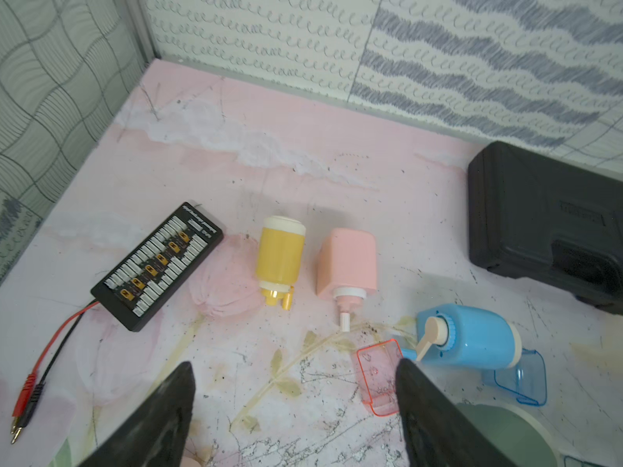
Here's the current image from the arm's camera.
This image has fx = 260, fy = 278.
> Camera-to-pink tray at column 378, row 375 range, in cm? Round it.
The camera is 32 centimeters from the pink tray at column 378, row 375.
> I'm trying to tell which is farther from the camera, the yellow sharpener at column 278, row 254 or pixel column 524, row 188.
Probably pixel column 524, row 188.
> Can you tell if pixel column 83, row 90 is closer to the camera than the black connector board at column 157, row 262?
no
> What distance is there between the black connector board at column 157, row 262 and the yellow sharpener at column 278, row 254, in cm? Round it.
They're about 16 centimeters apart.
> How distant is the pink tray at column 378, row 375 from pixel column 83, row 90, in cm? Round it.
Best guess: 56 centimeters.
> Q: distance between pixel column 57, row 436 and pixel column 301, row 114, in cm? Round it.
Just about 49 centimeters.
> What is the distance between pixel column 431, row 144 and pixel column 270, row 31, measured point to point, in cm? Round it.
Approximately 33 centimeters.
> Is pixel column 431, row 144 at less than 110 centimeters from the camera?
yes
